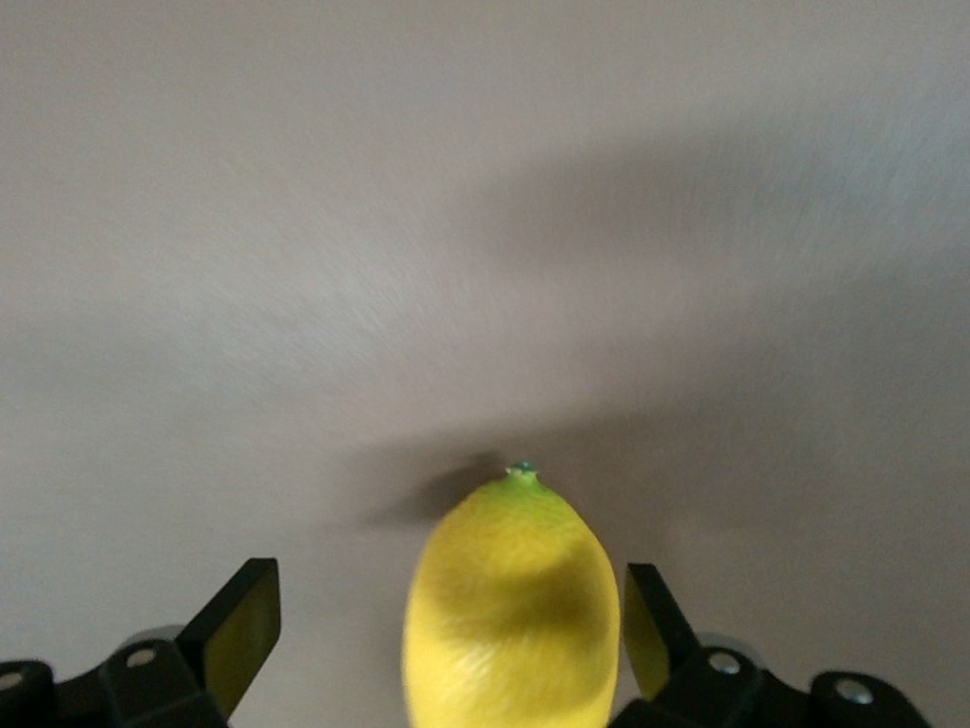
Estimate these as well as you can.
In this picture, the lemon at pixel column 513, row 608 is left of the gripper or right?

right

